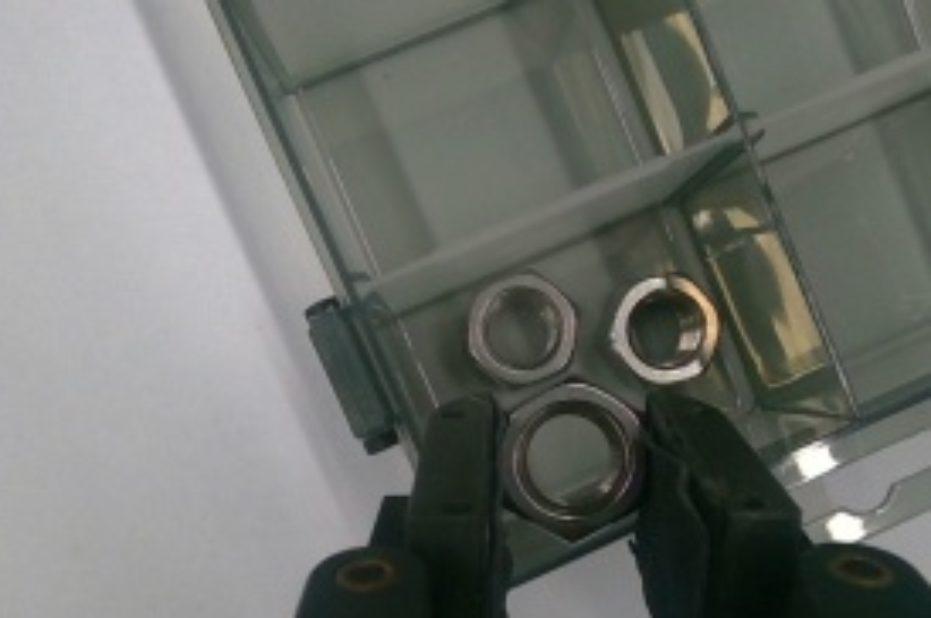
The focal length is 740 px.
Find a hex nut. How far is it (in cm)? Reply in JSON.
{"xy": [528, 297], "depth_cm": 13.9}
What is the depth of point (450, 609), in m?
0.072
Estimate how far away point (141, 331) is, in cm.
14.5
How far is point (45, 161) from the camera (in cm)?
14.2
